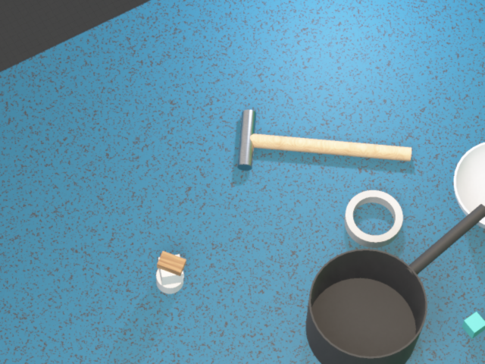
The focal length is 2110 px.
Distance (the cube located at (474, 324), the hammer located at (308, 145)): 0.4 m.
distance camera to the block located at (171, 263): 3.6 m.
range the block located at (171, 263) to the point at (350, 142): 0.4 m.
the pot located at (373, 302) range from camera: 3.7 m.
the cube located at (474, 324) depth estimate: 3.6 m.
lens-to-hammer located at (308, 145) distance: 3.8 m.
